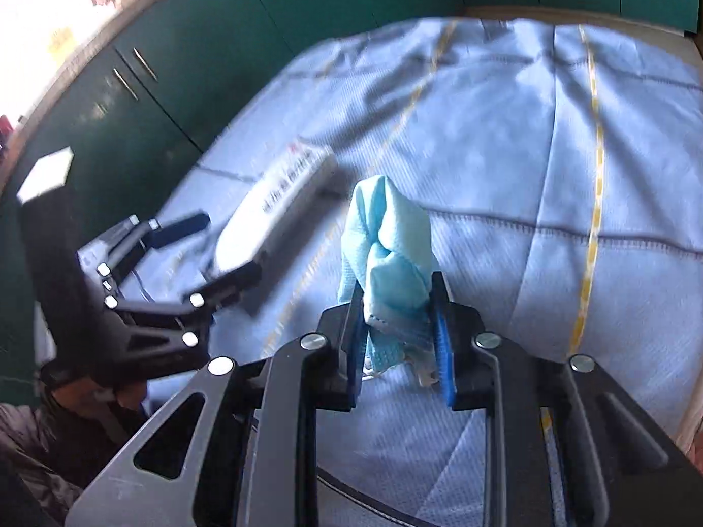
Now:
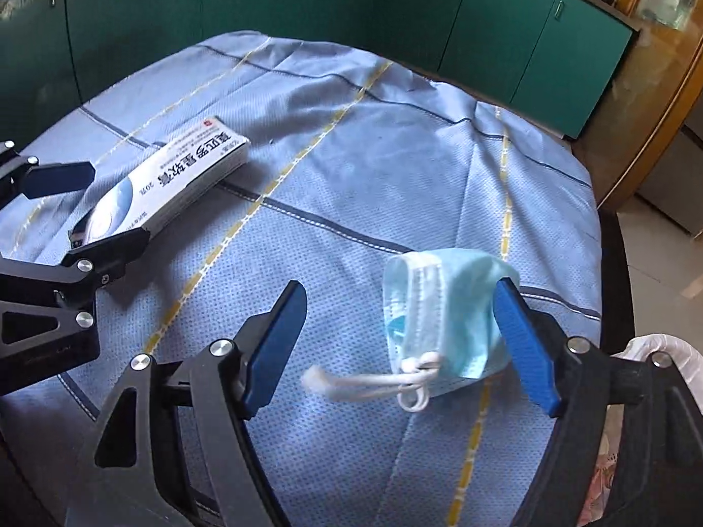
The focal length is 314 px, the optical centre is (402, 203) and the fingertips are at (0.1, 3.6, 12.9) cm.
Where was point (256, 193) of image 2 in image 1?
[350, 193]
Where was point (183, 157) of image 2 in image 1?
[279, 184]
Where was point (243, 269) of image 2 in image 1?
[339, 265]
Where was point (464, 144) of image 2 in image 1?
[547, 81]
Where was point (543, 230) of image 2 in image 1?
[646, 158]
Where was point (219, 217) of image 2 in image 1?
[320, 223]
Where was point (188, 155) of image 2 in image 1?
[283, 181]
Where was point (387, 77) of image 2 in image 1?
[458, 38]
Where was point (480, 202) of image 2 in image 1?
[569, 142]
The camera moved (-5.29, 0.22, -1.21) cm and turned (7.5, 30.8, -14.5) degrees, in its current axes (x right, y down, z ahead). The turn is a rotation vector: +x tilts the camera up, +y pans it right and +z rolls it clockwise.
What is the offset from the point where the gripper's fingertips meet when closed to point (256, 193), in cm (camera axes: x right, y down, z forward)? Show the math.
In image 1: (350, 193)
Lens distortion: too large to triangulate
Depth by eye ≈ 18.3 cm
Right of the camera ≈ -9.2 cm
Down from the camera ≈ -0.7 cm
Offset = (right, down, depth) - fingertips = (-9.2, -0.7, 18.3) - (0.1, 3.6, 12.9) = (-9.3, -4.3, 5.4) cm
If I closed now, would that point be between the fingertips? no
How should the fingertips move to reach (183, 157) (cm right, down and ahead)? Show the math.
In image 1: (279, 184)
Lens distortion: too large to triangulate
Depth by eye ≈ 15.6 cm
Right of the camera ≈ -13.4 cm
Down from the camera ≈ -2.8 cm
Offset = (right, down, depth) - fingertips = (-13.4, -2.8, 15.6) - (0.1, 3.6, 12.9) = (-13.5, -6.4, 2.7) cm
If I closed now, would that point be between the fingertips? no
